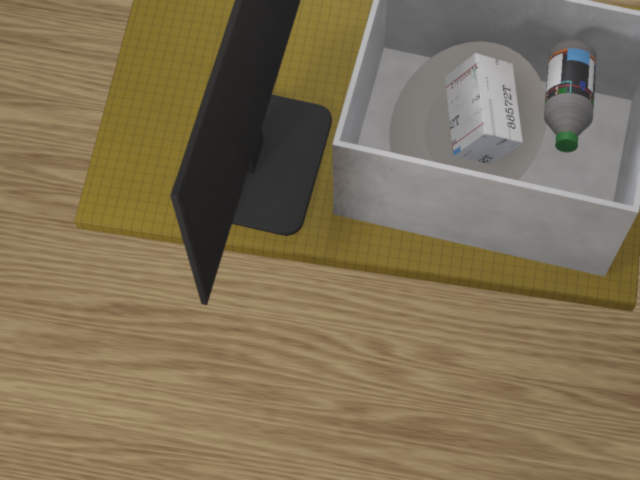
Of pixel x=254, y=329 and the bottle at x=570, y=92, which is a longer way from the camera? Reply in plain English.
Pixel x=254, y=329 sits farther back.
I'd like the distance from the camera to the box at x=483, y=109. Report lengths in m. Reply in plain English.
Maybe 1.69 meters.
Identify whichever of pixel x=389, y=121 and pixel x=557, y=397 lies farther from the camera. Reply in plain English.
Pixel x=557, y=397.
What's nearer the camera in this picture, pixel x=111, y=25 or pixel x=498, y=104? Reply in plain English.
Pixel x=498, y=104 is nearer.
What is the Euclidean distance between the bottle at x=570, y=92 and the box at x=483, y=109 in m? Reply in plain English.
About 0.12 meters, straight-line.
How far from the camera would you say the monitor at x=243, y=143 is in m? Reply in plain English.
It's about 1.67 meters away.
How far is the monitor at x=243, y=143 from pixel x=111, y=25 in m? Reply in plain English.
Close to 1.23 meters.
